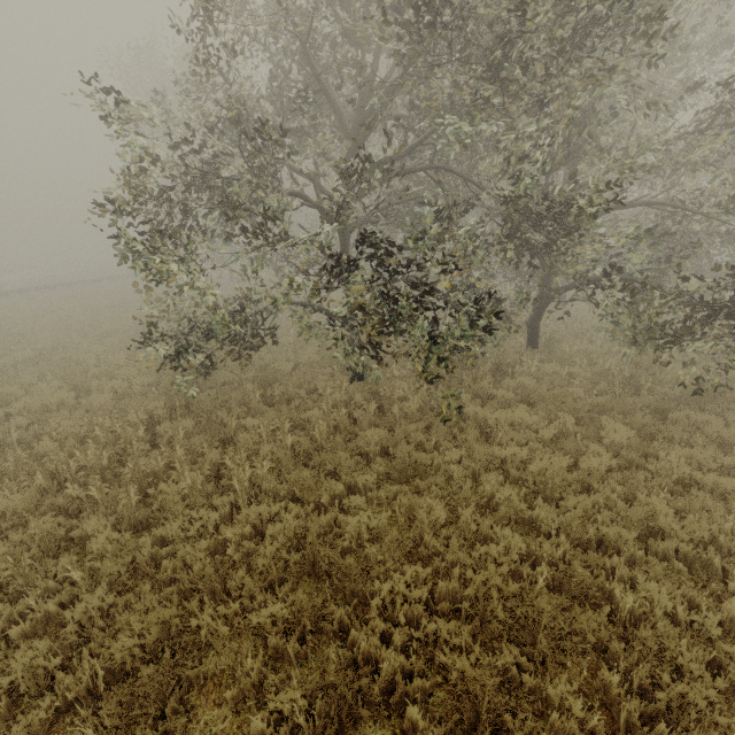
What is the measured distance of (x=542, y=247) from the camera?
8547mm

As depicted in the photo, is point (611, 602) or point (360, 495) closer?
point (611, 602)

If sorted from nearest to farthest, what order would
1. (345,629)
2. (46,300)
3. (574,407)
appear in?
(345,629) < (574,407) < (46,300)

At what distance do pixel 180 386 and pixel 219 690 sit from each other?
6132 mm

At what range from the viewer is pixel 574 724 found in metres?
3.51

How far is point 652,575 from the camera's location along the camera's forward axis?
180 inches

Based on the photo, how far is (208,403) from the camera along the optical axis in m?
9.04

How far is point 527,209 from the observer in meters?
8.16

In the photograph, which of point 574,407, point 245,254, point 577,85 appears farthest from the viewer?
point 574,407

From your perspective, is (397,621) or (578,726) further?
(397,621)

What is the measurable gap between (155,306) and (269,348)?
17.0 feet

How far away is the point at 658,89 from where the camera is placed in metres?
11.3

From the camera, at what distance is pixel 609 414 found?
853cm

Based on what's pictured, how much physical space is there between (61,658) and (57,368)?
468 inches

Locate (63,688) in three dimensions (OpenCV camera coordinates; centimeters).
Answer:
(-307, 324, 371)

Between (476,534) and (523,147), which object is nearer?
(476,534)

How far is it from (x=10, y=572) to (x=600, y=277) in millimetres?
13107

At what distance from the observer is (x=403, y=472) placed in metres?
6.88

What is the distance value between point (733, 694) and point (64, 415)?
12158 millimetres

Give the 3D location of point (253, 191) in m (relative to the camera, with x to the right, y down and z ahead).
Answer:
(-2.49, -3.83, 7.99)

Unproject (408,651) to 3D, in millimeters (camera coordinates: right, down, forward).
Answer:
(461, 3215, 4156)

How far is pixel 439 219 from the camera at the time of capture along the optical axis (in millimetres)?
7172
